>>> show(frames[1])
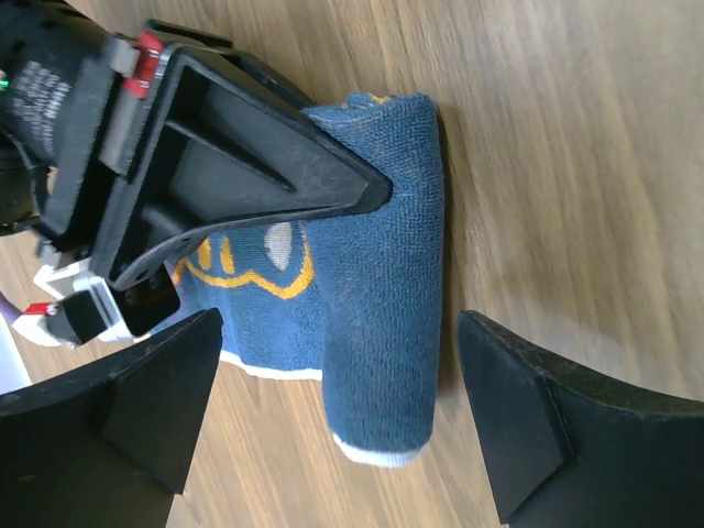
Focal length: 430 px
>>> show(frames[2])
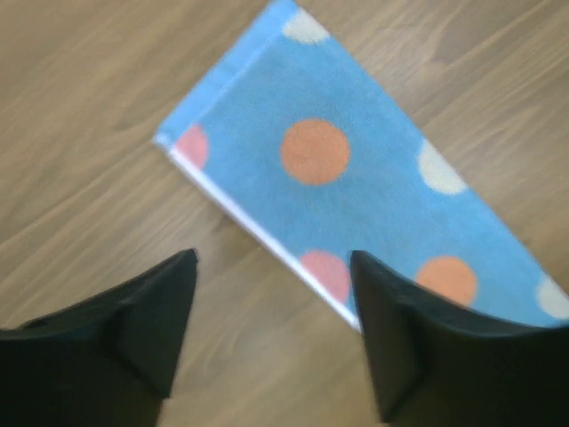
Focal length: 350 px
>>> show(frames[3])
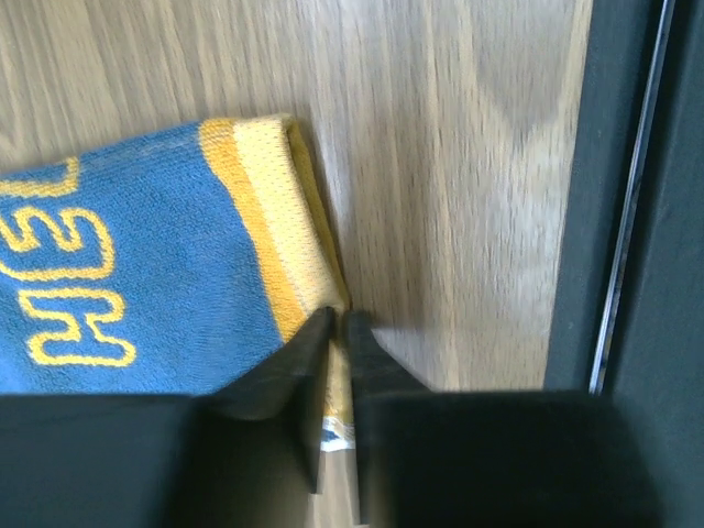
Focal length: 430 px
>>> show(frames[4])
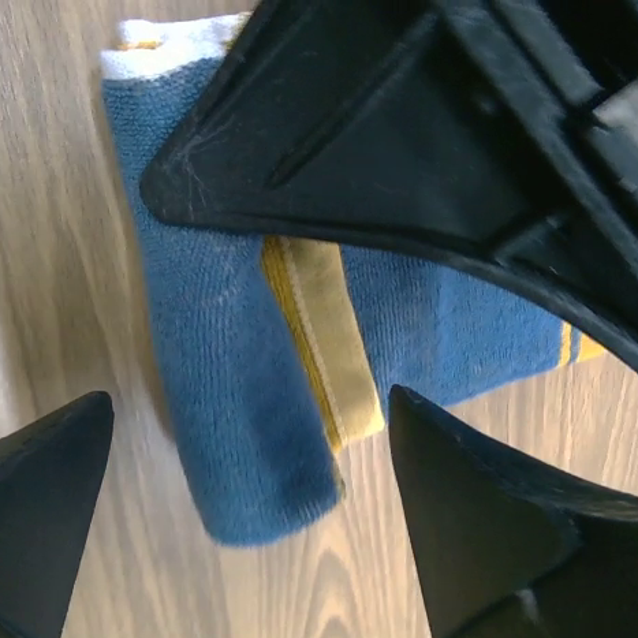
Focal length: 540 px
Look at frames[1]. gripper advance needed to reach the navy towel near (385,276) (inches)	0.6
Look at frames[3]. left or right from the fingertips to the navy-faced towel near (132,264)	left
